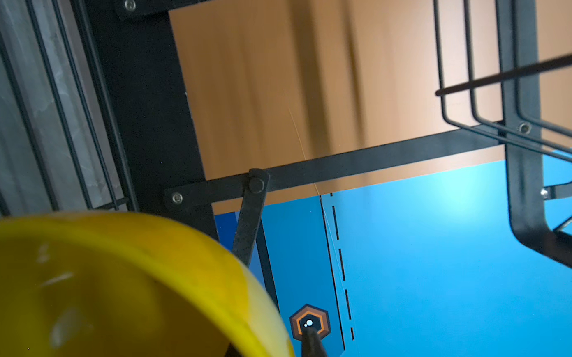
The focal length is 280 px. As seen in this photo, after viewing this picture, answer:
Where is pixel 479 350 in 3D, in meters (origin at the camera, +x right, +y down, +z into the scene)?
(0.212, 0.178, 0.304)

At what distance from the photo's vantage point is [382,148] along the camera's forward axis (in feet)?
0.49

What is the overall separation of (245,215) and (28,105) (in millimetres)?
112

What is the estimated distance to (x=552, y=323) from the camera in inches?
11.68

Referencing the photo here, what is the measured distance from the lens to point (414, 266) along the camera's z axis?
291 mm

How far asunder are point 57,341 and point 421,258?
11.62 inches

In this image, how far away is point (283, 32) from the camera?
0.712 feet

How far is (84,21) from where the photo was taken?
0.472 feet

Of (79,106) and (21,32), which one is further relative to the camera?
(79,106)

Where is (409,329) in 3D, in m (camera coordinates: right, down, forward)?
(0.135, 0.156, 0.302)

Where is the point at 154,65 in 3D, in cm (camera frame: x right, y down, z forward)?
(-7.0, -5.6, 14.8)

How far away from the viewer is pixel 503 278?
0.29 metres

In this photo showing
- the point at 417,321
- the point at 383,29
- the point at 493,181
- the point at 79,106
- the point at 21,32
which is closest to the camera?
the point at 21,32

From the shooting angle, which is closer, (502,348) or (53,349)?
(53,349)

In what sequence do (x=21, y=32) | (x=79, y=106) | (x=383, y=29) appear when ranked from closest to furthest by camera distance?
(x=21, y=32) < (x=79, y=106) < (x=383, y=29)

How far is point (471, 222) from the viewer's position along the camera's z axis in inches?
11.11

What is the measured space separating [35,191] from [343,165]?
0.15 metres

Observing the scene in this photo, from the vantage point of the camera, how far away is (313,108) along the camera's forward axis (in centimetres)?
22.6

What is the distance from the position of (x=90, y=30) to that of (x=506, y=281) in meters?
0.40

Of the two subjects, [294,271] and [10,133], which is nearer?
[10,133]

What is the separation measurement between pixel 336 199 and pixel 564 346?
293 mm

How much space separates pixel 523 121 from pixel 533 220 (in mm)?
50

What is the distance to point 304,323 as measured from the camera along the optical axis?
302 millimetres
